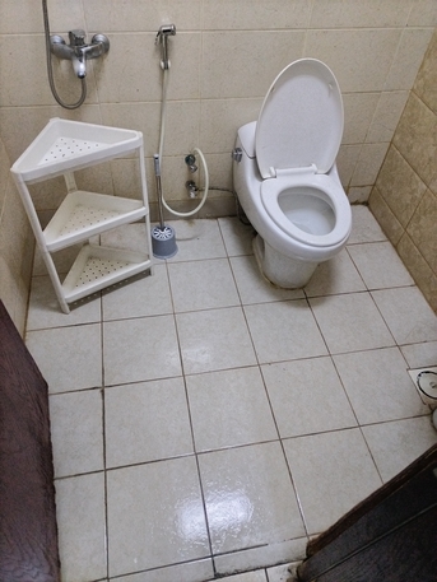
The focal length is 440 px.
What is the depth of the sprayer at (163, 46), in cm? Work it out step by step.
Edges: (171, 24), (163, 71)
Actual span: about 17.0 cm
Span in the image = sqrt((171 - 163)^2 + (71 - 24)^2) = 48 px
Distance from the camera = focal length * actual span / span in the image = 440 * 17.0 / 48 = 155.8 cm
